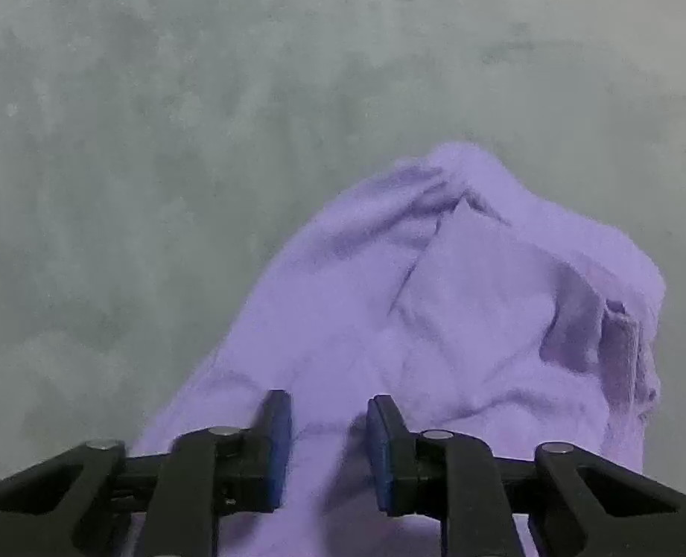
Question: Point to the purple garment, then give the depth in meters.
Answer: column 442, row 325, 0.180 m

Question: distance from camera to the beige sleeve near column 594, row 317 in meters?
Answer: This image doesn't seem to have a beige sleeve in it.

